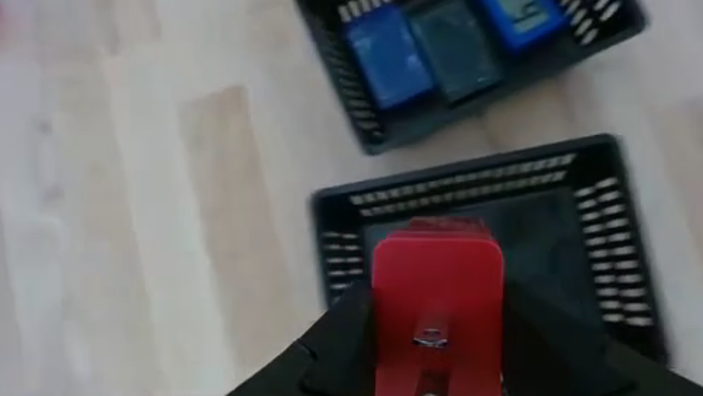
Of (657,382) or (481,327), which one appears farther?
(481,327)

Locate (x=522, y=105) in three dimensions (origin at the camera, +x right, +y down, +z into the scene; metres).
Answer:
(0.103, -0.056, 0.278)

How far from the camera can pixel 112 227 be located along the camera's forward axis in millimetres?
322

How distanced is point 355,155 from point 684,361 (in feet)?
0.723

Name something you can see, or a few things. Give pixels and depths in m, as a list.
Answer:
- red block (437, 334): 0.095 m

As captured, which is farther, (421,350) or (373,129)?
(373,129)

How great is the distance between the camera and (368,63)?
28.3cm

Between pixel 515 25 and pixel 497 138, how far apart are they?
0.066 meters

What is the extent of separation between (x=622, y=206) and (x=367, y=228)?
136mm

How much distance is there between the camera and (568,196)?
26.3cm

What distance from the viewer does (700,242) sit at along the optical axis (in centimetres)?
24.5

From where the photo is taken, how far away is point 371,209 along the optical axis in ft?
0.847

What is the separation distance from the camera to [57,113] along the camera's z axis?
13.55 inches

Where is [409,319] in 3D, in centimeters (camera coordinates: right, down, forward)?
(1.2, 2.6, 9.8)

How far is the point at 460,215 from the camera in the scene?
0.903 feet

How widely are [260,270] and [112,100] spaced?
0.159 m

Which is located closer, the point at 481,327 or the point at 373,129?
the point at 481,327

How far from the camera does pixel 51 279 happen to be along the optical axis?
1.068 ft
